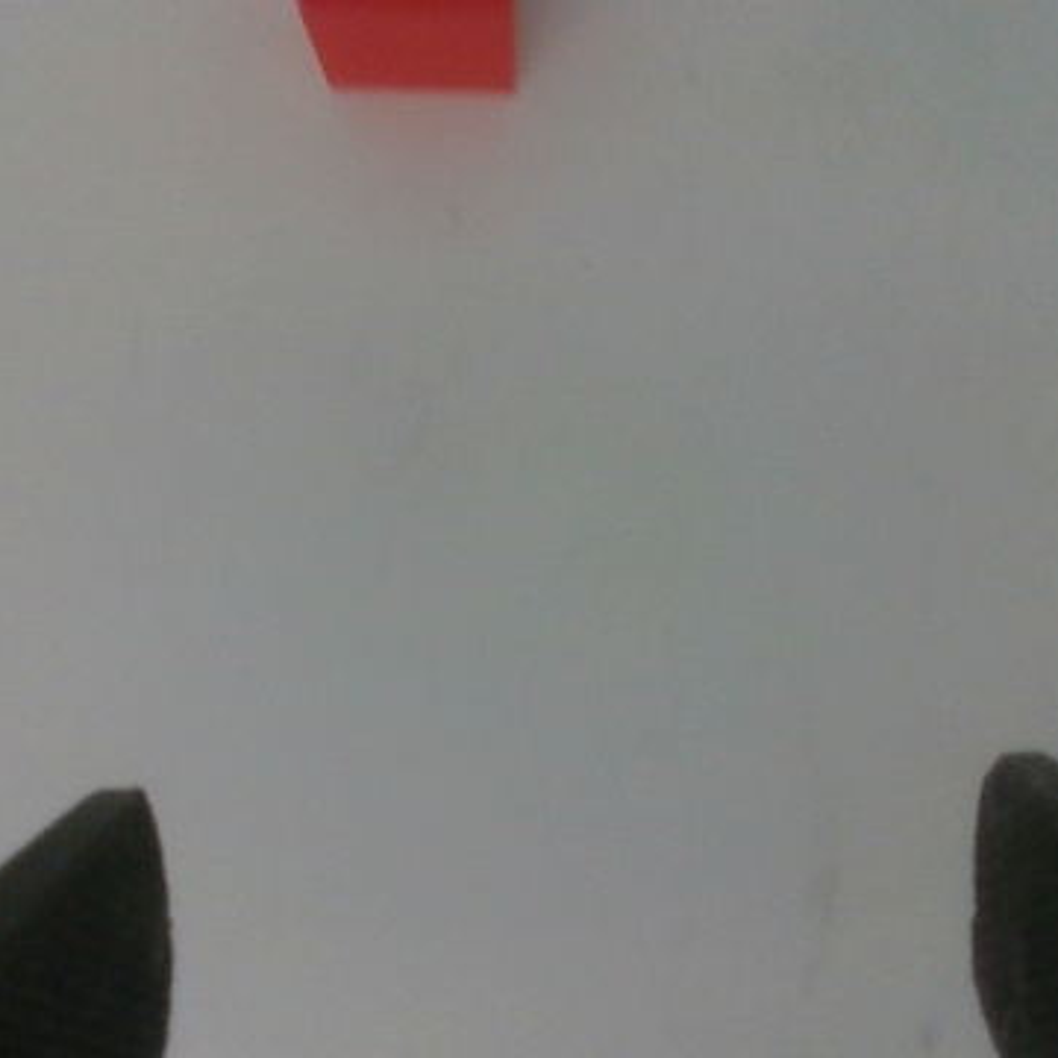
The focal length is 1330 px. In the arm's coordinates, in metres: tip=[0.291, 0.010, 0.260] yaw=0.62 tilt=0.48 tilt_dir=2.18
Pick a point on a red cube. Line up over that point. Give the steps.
Red cube: at (392, 42)
Going straight down, the gripper lands at: (567, 726)
Gap right in the image ≈ -0.035 m
Gap up in the image ≈ 0.169 m
Image right, in the arm's axes = (cos(yaw), sin(yaw)) = (cos(0.62), sin(0.62)) = (0.814, 0.581)
Image up, in the arm's axes = (-sin(yaw), cos(yaw)) = (-0.581, 0.814)
Move = gap right · image right + gap up · image up = -0.035 · (0.814, 0.581) + 0.169 · (-0.581, 0.814) = (-0.127, 0.117) m
Target = tip + move = (0.291, 0.010) + (-0.127, 0.117) = (0.164, 0.127) m
Distance to move = √((-0.127)² + 0.117²) = 0.173 m
Lined up before the move (within 0.02 m)? 0.173 ≥ 0.02, so no
